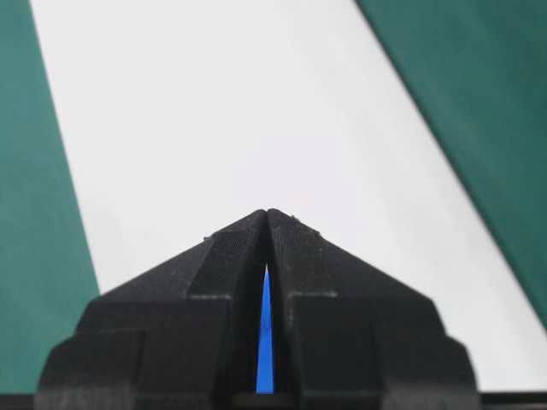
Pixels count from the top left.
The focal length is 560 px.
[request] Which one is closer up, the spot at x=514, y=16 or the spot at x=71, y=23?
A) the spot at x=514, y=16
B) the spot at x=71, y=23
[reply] A
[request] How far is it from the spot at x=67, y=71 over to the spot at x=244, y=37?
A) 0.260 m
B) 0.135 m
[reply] B
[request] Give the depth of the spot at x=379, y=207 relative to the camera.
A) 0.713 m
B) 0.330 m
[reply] B
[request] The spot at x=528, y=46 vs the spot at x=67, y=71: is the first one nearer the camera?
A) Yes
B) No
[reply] A
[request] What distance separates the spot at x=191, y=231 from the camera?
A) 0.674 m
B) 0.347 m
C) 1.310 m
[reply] B
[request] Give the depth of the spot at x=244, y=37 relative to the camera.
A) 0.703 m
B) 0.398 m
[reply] B
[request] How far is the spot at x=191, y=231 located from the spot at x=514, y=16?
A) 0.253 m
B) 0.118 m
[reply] A
